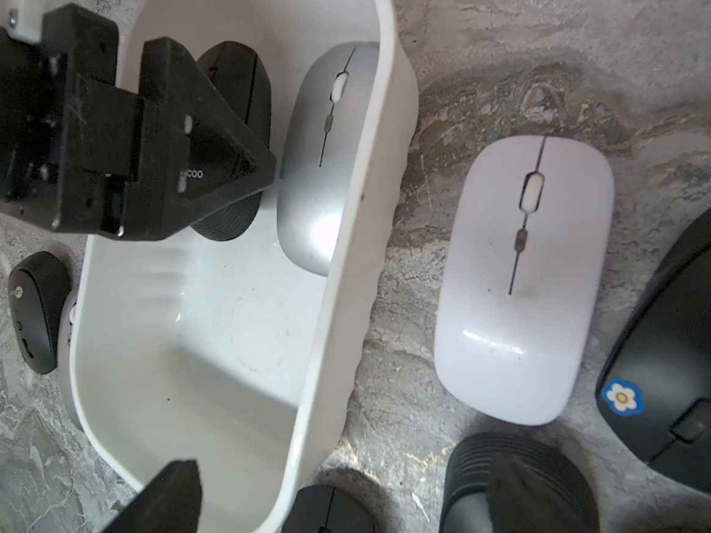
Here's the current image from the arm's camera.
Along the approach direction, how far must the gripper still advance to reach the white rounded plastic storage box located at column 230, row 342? approximately 14.5 cm
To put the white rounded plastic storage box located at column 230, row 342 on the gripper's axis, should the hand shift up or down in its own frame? down
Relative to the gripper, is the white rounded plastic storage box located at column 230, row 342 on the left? yes
